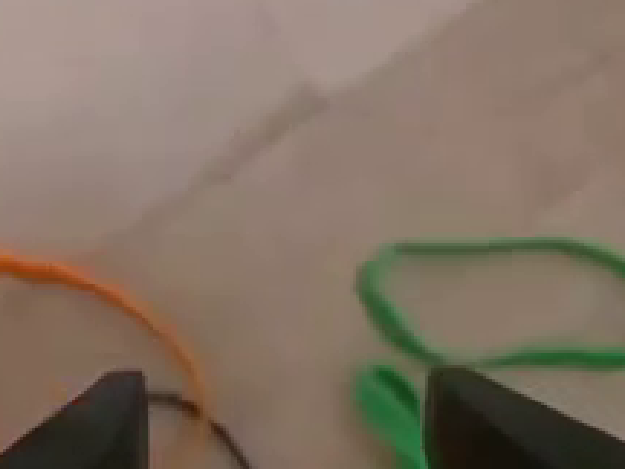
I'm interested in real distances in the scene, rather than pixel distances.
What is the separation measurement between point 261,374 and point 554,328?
0.069m

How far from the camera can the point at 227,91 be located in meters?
0.198

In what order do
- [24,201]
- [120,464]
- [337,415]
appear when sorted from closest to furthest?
[120,464] → [24,201] → [337,415]

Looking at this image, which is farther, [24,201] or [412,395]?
[412,395]

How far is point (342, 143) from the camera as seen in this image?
0.206m

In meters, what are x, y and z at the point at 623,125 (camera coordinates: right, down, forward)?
(0.070, -0.025, 0.227)

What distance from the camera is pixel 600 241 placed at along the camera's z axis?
0.226m

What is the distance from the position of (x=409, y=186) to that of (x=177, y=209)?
0.052 metres

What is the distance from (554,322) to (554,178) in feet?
0.108

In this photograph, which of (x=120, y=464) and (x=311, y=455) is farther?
(x=311, y=455)

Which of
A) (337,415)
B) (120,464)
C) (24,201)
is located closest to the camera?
(120,464)

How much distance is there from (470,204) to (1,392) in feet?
0.360

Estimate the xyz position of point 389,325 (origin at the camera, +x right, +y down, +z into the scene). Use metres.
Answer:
(0.016, 0.020, 0.210)

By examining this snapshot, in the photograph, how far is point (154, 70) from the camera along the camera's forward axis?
0.194 m

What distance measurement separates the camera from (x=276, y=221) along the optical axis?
202 mm

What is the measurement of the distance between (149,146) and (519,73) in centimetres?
8.6

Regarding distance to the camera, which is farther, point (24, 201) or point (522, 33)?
point (522, 33)

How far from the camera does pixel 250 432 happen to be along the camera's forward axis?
201 millimetres

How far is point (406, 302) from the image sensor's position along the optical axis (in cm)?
21.1

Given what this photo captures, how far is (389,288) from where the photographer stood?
0.210 meters

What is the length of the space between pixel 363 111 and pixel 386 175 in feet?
0.048

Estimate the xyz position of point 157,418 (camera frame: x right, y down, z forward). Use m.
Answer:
(-0.033, 0.039, 0.195)

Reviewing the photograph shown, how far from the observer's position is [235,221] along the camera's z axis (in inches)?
7.84
